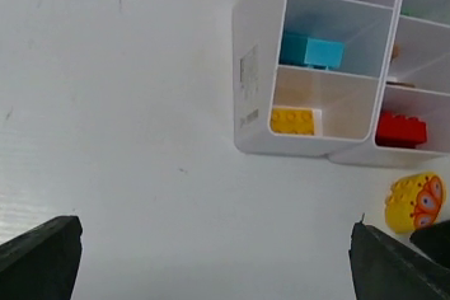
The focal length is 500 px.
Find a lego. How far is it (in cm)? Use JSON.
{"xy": [417, 197], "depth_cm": 47.4}
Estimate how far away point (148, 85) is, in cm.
42.5
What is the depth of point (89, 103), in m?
0.41
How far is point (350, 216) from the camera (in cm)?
48.1
